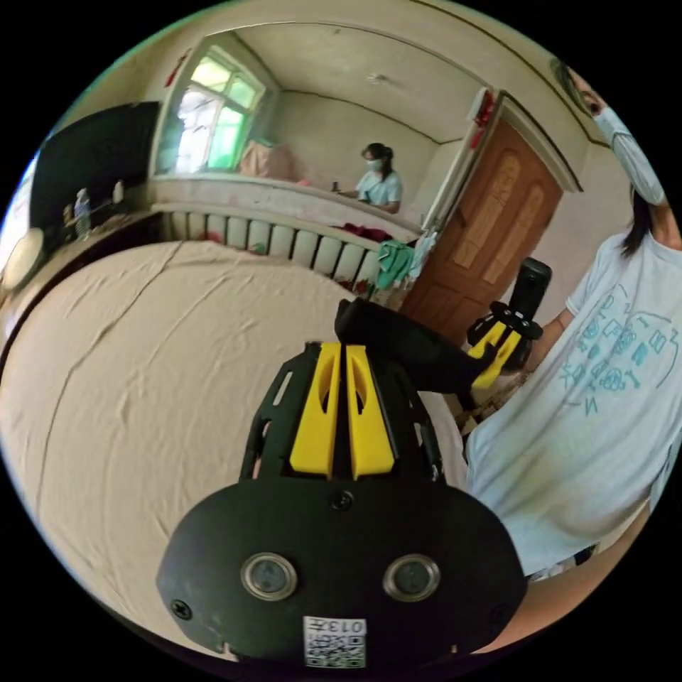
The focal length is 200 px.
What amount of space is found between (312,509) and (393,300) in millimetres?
1395

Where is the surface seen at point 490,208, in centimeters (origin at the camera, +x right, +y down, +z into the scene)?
(109.7, -101.8, 103.1)

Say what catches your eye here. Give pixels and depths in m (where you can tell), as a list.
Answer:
- wooden door (489,235): 1.174 m
- pale blue T-shirt (590,426)
- wrinkled beige sheet (164,355): 0.293 m
- black long pants (408,345)

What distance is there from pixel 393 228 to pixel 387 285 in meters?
0.37

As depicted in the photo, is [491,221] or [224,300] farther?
[491,221]

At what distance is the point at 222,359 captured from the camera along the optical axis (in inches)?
13.39

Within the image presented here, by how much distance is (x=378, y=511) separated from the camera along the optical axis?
0.04 meters

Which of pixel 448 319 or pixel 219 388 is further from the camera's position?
pixel 448 319

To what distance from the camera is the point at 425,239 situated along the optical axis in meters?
0.99

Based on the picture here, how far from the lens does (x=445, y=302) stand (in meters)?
1.64

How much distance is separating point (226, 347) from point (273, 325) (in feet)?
0.40

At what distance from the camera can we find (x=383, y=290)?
1246mm

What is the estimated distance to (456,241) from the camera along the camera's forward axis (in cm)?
122.6

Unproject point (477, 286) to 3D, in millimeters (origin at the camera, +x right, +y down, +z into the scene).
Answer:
(1210, -528, 1517)

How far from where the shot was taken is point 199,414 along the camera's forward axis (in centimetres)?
25.8

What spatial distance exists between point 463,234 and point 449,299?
1.945 ft

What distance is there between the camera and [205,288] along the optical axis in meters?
0.45

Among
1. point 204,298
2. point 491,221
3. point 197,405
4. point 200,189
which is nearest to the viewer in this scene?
point 197,405
